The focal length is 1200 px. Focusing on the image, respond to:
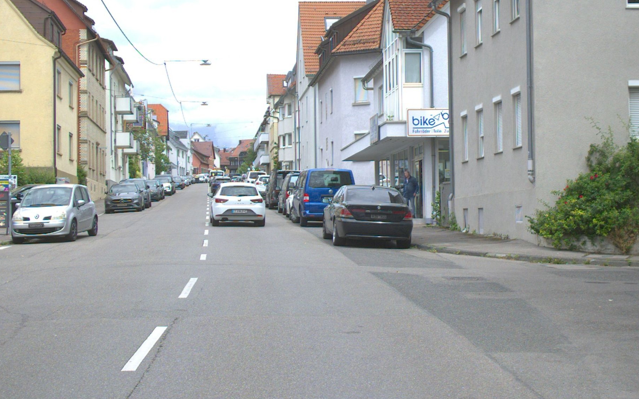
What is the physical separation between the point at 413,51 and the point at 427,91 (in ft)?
4.70

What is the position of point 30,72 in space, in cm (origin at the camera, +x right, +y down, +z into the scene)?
(-1428, -625, 5938)

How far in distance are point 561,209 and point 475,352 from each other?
15480 millimetres

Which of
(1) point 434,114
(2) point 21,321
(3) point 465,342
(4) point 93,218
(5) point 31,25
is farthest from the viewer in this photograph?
(5) point 31,25

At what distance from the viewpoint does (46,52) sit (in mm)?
59287

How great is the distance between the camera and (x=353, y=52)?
2524 inches

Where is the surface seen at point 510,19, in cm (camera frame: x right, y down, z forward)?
(469, -438, 2953)

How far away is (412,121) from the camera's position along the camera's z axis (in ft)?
133

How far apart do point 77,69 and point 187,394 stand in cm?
5789

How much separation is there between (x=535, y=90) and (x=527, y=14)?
2148 millimetres

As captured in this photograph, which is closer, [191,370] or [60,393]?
[60,393]

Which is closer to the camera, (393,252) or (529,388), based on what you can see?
(529,388)

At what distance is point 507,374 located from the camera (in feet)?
32.1

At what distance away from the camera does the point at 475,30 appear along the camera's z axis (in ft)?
111

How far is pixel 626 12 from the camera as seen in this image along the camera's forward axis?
26.4 meters

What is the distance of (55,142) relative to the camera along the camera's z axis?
5926cm

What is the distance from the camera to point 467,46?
34.7m

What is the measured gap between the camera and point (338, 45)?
242ft

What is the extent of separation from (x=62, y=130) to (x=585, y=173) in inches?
1498

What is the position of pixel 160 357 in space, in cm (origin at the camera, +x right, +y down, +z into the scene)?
(-138, 136, 1044)

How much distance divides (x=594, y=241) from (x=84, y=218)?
14.1 meters

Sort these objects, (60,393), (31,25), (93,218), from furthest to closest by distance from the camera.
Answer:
(31,25) → (93,218) → (60,393)
